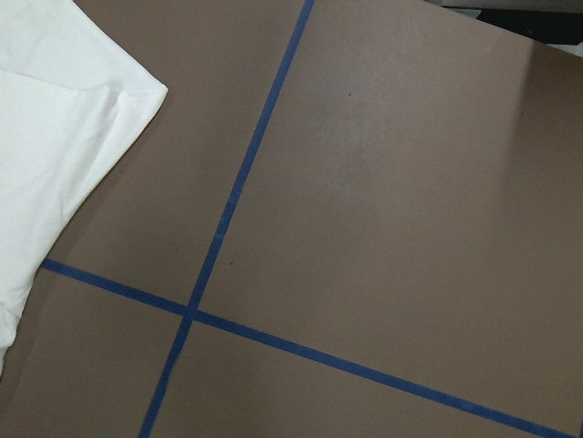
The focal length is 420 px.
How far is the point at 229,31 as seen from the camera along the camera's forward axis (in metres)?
0.450

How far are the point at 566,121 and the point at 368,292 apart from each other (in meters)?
0.291

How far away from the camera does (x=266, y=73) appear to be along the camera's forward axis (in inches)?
17.54

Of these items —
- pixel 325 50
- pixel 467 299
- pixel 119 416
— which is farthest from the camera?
pixel 325 50

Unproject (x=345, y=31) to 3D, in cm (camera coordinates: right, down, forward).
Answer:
(5.8, -20.3, 46.0)

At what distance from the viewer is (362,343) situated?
407mm

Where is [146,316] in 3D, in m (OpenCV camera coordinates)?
(-0.138, 0.093, 0.397)

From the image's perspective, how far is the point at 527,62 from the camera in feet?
1.538

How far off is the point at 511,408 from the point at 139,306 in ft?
1.215

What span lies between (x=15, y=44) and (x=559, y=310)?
0.619 m

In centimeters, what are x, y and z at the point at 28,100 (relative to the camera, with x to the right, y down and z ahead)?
(-26.6, -11.8, 42.4)

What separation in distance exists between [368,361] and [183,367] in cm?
17.5

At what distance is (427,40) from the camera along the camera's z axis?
465 mm

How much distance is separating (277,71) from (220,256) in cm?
20.3

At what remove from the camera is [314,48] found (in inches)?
17.87

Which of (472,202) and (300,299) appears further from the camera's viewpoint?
(472,202)

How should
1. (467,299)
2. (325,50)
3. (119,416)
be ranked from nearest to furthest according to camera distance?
(119,416)
(467,299)
(325,50)

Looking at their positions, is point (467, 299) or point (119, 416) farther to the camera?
point (467, 299)

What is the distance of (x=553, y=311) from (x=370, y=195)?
21.8cm

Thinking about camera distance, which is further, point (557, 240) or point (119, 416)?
point (557, 240)

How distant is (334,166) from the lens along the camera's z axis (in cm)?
43.4

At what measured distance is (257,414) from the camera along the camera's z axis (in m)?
0.390

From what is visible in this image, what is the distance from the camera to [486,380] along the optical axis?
0.409 metres
